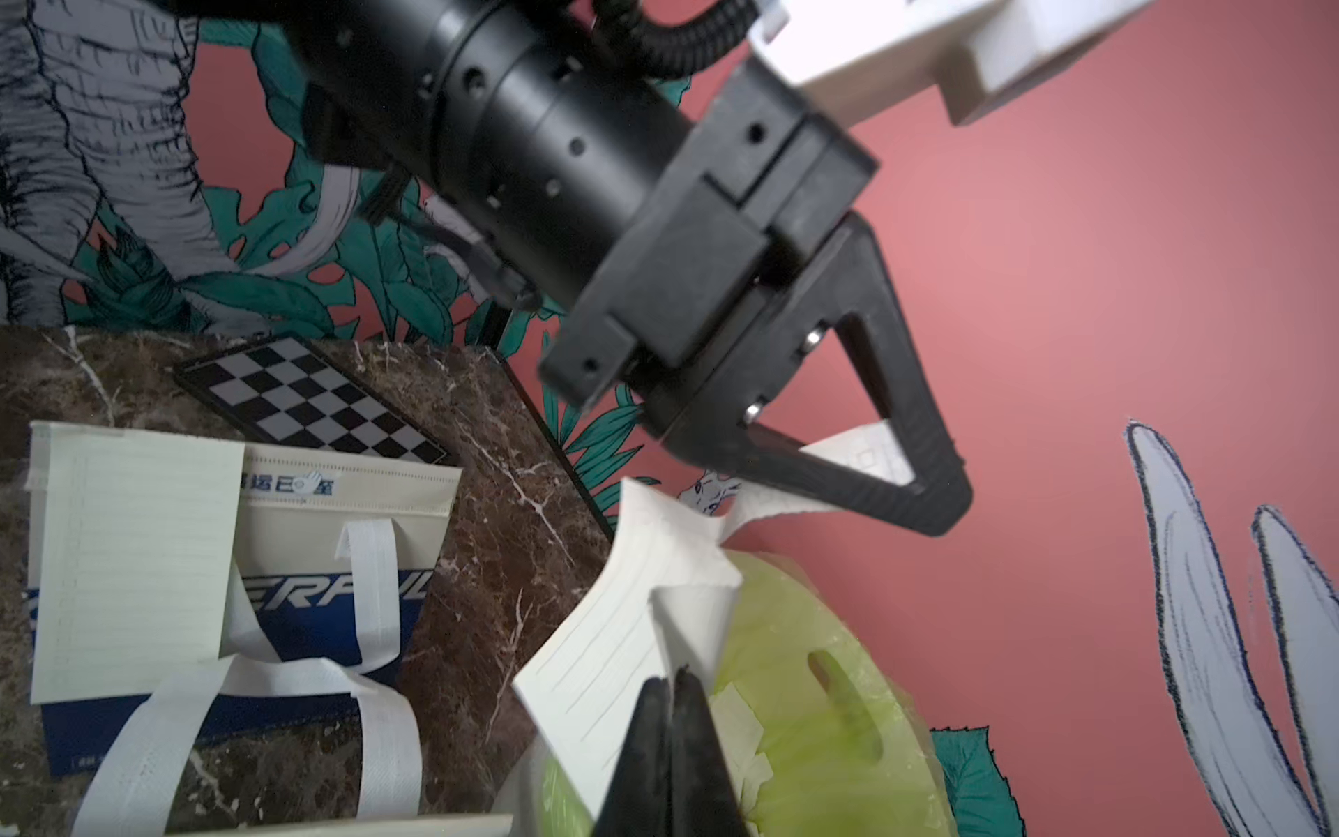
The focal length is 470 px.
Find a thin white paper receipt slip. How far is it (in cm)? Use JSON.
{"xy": [137, 524], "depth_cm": 24.3}
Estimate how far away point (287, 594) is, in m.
0.313
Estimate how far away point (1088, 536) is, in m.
0.429
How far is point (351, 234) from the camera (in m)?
0.668
